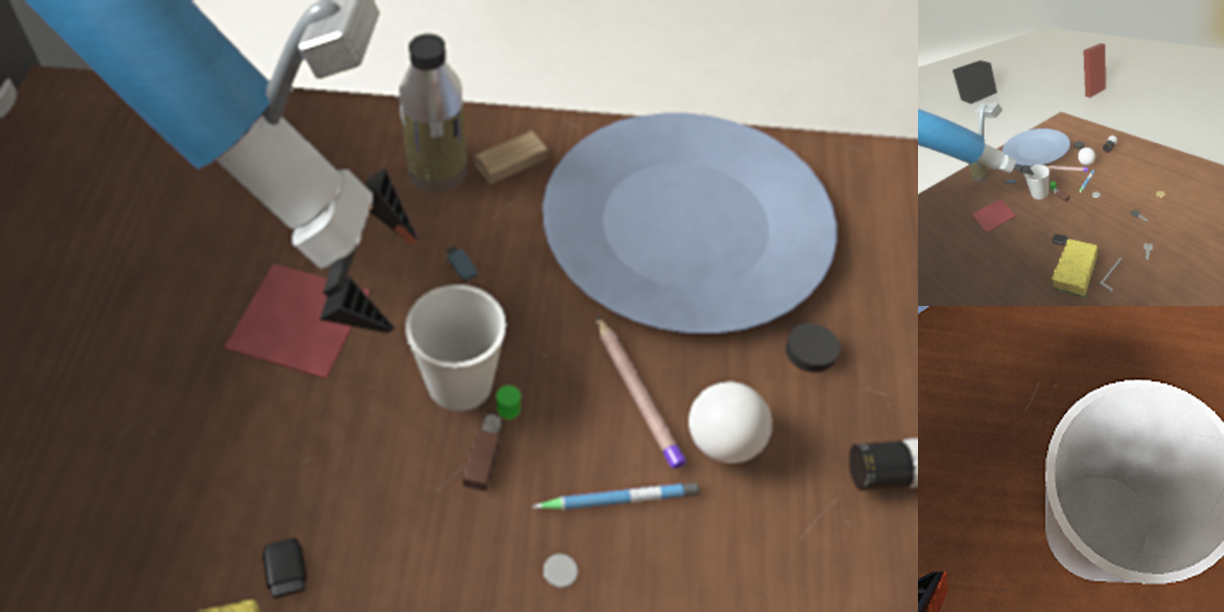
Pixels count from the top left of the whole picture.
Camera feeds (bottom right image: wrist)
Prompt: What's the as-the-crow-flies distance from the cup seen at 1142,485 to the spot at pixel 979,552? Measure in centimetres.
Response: About 8 cm.

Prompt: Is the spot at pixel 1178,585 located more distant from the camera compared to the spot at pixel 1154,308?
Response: No.

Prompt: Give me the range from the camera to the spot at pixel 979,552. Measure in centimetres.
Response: About 27 cm.

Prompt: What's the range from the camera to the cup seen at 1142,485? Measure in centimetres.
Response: About 28 cm.

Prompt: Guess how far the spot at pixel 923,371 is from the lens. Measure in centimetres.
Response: About 29 cm.

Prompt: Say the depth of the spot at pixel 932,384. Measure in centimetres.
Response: About 29 cm.

